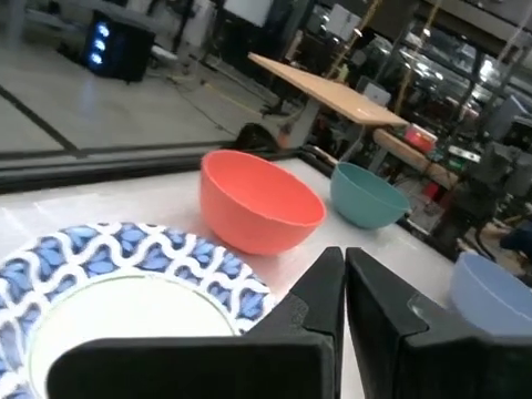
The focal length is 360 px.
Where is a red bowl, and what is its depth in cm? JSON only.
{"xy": [246, 188], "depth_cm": 48.4}
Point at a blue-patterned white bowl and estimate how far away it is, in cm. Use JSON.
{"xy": [91, 258], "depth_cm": 26.2}
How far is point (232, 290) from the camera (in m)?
0.304
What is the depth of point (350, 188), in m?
0.615
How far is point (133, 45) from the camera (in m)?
3.110
